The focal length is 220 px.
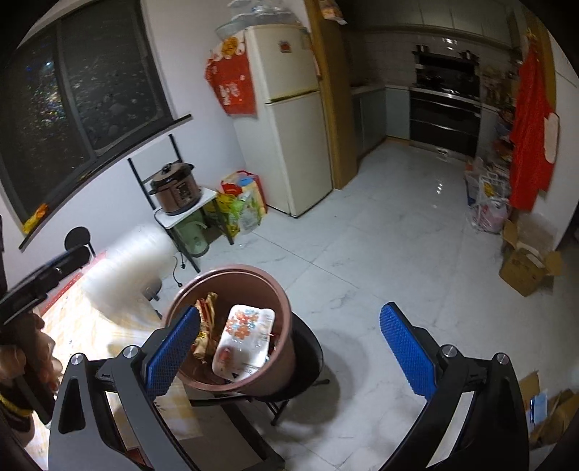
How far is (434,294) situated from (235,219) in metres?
1.374

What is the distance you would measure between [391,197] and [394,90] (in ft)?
5.097

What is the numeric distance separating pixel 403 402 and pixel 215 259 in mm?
1435

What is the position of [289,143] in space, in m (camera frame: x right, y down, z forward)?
(0.008, -0.613, 1.313)

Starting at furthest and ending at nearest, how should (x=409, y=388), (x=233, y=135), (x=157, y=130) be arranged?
1. (x=233, y=135)
2. (x=157, y=130)
3. (x=409, y=388)

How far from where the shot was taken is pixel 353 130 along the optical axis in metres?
1.681

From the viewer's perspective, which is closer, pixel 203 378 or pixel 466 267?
pixel 203 378

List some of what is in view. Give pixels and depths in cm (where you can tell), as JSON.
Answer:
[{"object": "bin", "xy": [279, 370]}, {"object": "crumpled wrapper", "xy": [205, 326]}, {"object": "white food tray", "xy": [242, 341], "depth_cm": 40.2}, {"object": "black stool", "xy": [308, 355], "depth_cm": 53.7}, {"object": "rice cooker", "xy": [176, 188], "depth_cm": 111.7}, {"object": "fridge", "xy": [290, 120], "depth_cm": 123.1}]

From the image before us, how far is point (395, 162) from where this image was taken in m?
2.084

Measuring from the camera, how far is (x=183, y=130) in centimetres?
133.7

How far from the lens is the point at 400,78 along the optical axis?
6.961 ft

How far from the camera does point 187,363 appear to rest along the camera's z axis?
34.4 cm

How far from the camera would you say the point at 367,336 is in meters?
0.938

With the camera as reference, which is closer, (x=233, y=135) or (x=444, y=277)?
(x=444, y=277)

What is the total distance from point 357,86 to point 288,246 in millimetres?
1722

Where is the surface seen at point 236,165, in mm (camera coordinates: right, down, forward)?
(-435, -646, 1785)

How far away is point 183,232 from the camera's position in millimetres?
1397

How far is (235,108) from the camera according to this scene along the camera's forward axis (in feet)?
4.213
